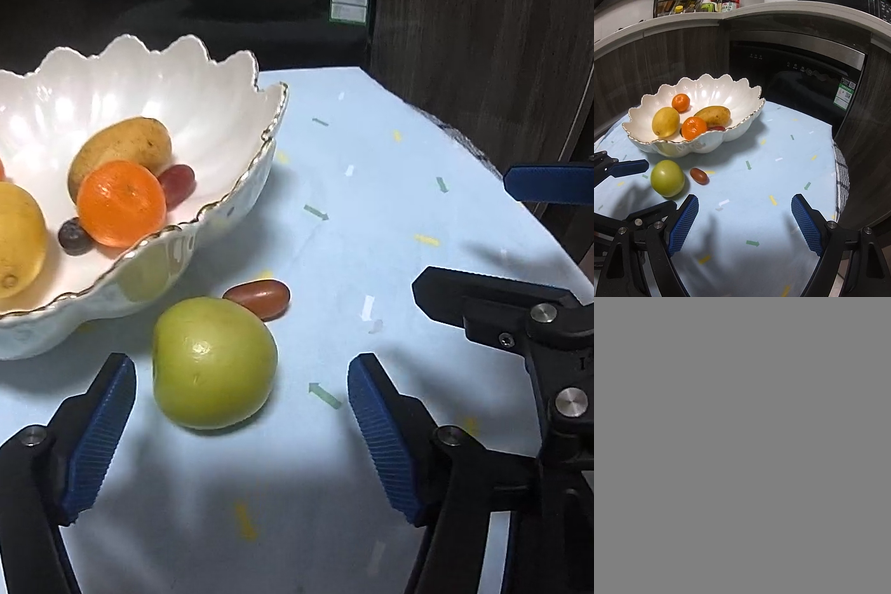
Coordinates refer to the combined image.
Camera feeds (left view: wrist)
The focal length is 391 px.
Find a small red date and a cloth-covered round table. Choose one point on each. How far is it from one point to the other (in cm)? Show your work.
Small red date: pixel (259, 298), depth ≈ 17.1 cm
Cloth-covered round table: pixel (373, 221), depth ≈ 21.7 cm
Difference across the image ≈ 7.9 cm
Depth difference = 21.7 − 17.1 = 4.6 cm
Straight-line distance = √(difference across the image² + depth difference²) = √(7.9² + 4.6²) = 9.1 cm
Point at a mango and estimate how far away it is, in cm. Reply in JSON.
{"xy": [120, 148], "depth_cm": 21.2}
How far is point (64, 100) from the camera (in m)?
0.28
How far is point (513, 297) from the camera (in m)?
0.08
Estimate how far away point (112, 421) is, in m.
0.10
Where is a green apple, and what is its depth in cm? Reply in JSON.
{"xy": [213, 362], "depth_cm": 11.8}
